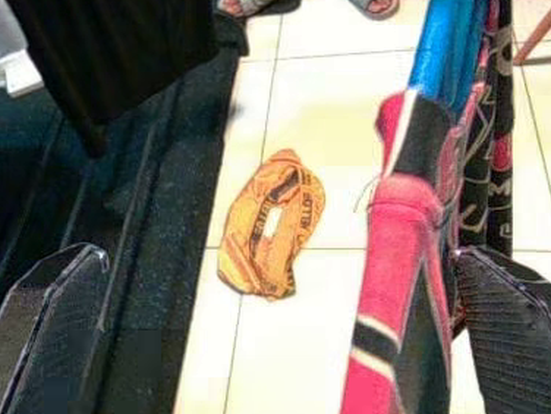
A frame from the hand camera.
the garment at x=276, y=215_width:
15.9 cm
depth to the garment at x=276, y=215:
114.7 cm
